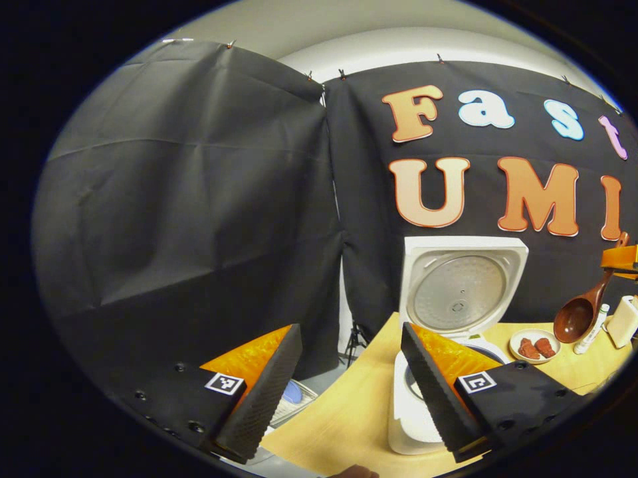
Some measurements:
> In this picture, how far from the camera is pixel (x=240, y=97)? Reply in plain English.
From the lens, pixel (x=240, y=97) is about 53.3 cm away.
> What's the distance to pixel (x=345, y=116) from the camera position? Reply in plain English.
Pixel (x=345, y=116) sits 89.9 cm from the camera.
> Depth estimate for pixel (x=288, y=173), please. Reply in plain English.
Along the camera's viewing axis, pixel (x=288, y=173) is 75.1 cm out.
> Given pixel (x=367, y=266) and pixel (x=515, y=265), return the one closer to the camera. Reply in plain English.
For pixel (x=367, y=266) versus pixel (x=515, y=265), closer to the camera is pixel (x=515, y=265).
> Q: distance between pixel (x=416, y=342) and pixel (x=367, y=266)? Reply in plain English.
The 3D distance between pixel (x=416, y=342) and pixel (x=367, y=266) comes to 93.6 cm.
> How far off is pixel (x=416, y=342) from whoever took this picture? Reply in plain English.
The distance between the camera and pixel (x=416, y=342) comes out to 10.6 cm.
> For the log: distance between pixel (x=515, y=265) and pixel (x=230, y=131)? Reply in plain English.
distance from pixel (x=515, y=265) to pixel (x=230, y=131) is roughly 80.0 cm
